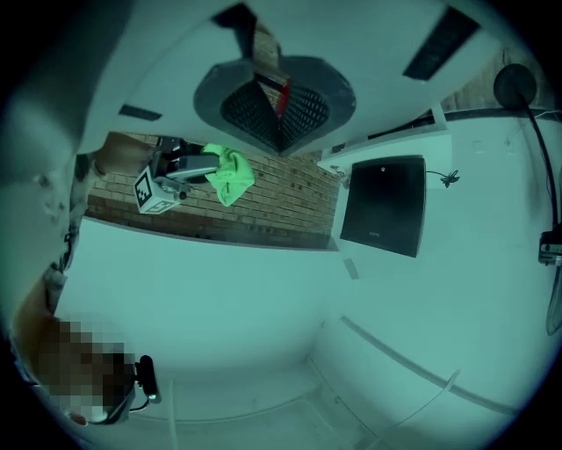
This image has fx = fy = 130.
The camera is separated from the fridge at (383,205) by 568 millimeters.
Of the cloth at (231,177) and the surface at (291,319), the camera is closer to the cloth at (231,177).
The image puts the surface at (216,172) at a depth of 195 millimeters.
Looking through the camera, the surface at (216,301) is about 814 millimeters away.
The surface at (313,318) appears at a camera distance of 1308 millimeters.
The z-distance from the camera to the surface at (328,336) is 1281 millimeters.
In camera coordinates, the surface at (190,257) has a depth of 710 millimeters.
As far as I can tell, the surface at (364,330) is 984 millimeters from the camera.
